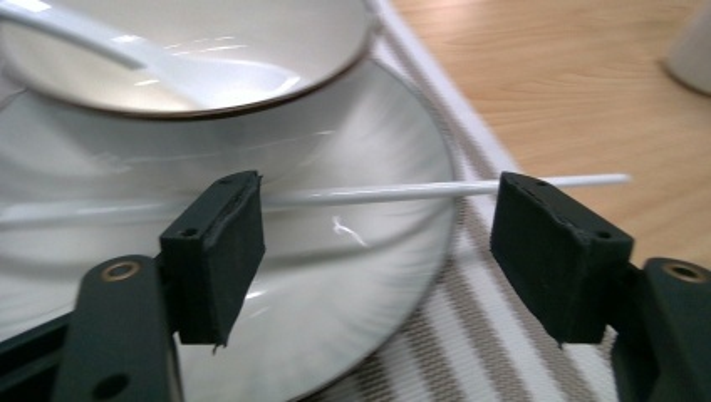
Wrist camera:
Give the 3D distance separating the white chopstick located at x=403, y=193 and the striped mat located at x=493, y=334. I need it in millimeters. A rough figure will do.
Approximately 65 millimeters
Say the depth of the saucer located at x=369, y=277. I need it in millimeters. A rough figure will do.
Approximately 134 millimeters
Looking at this photo, what's the depth of the striped mat located at x=493, y=334, in millimeters? A rough figure will do.
Approximately 137 millimeters
The white chopstick located at x=403, y=193 — depth, in millimeters? A rough figure will do.
Approximately 154 millimeters
If I drew a straight line from the saucer located at x=369, y=277 to the point at x=435, y=15, how long would it be, in millimeters? A rough figure will do.
Approximately 228 millimeters
Depth-wise, the point at x=614, y=168 or the point at x=91, y=317: which comes first?
The point at x=91, y=317
